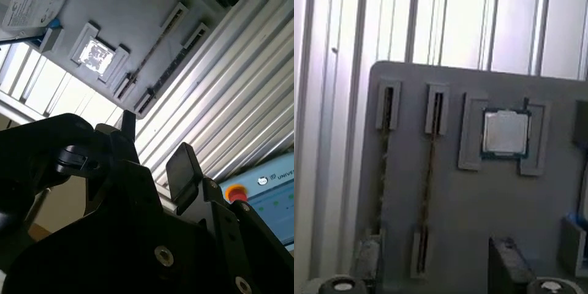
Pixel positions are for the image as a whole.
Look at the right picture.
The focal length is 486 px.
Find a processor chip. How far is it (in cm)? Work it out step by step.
Position in the image: (504, 134)
Endpoints: (482, 131), (529, 134)
Apparent size = sqrt((529 - 482)^2 + (134 - 131)^2) = 47 px
Real size: about 3.5 cm
Depth = focal length * real size / apparent size = 486 * 3.5 / 47 = 36.2 cm
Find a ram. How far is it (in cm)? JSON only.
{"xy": [426, 175], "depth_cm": 37.4}
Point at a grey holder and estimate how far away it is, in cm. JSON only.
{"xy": [496, 208], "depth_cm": 37.8}
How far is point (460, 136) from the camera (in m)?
0.370
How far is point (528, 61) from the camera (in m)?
0.376
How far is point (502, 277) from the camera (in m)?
0.134
